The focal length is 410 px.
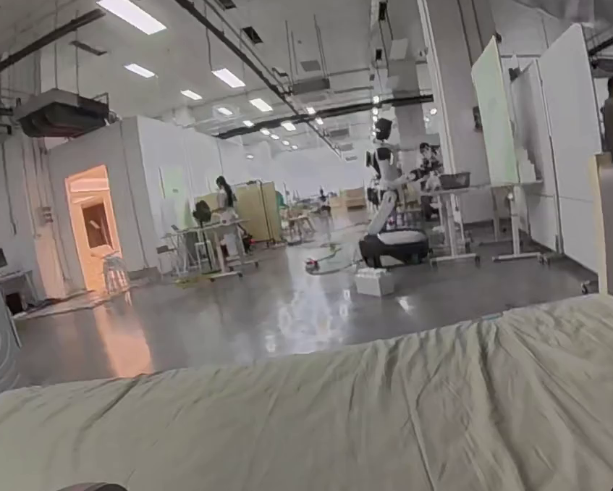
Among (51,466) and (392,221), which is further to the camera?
(392,221)

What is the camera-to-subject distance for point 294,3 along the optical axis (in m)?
6.46

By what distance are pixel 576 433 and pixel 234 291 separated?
14.455 ft

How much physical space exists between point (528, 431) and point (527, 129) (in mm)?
3728

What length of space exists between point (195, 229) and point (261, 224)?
1147mm

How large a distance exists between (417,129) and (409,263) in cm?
351.6

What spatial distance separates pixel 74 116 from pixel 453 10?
6266 millimetres

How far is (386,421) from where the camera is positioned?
60.7cm

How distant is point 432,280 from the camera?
131.97 inches

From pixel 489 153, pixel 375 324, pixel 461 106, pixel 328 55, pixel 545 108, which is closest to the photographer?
pixel 375 324

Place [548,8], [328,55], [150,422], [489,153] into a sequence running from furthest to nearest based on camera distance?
[328,55], [489,153], [548,8], [150,422]

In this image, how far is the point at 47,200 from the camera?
22.465 ft

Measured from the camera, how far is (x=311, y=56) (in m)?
7.36

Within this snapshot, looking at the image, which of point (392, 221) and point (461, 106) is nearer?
point (392, 221)

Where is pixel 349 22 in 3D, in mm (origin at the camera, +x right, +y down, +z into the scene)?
(660, -4133, 6907)

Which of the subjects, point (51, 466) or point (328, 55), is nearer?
point (51, 466)

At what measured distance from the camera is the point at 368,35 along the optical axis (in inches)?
276.32

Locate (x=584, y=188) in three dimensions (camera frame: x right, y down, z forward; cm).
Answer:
(191.5, -44.8, 241.5)

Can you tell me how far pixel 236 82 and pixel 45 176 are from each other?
156.58 inches

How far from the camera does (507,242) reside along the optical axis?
424.9cm

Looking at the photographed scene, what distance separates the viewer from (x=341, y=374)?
2.710 ft

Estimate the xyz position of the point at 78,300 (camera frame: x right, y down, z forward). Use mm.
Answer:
(-3854, 810, 6263)

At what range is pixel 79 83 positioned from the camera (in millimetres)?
6406
